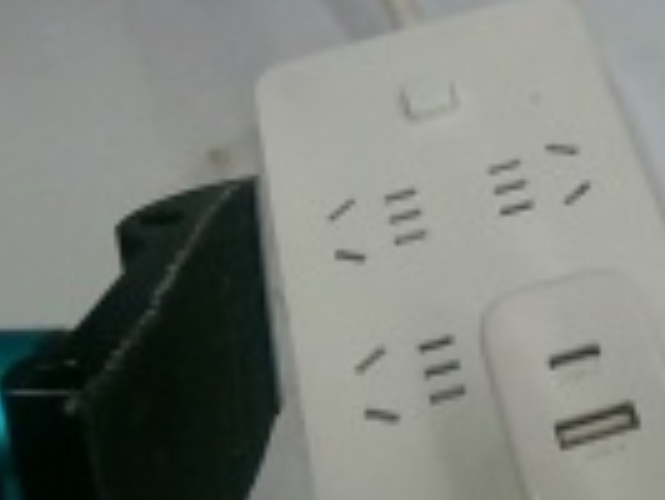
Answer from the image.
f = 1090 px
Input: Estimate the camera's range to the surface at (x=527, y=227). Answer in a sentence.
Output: The surface at (x=527, y=227) lies at roughly 244 mm from the camera.
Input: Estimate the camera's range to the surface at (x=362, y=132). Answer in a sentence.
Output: The surface at (x=362, y=132) lies at roughly 274 mm from the camera.
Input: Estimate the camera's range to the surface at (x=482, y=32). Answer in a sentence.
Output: The surface at (x=482, y=32) lies at roughly 283 mm from the camera.
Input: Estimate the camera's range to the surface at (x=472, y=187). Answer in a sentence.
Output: The surface at (x=472, y=187) lies at roughly 255 mm from the camera.
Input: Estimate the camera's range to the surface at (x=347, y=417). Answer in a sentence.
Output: The surface at (x=347, y=417) lies at roughly 229 mm from the camera.
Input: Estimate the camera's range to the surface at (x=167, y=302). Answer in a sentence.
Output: The surface at (x=167, y=302) lies at roughly 91 mm from the camera.
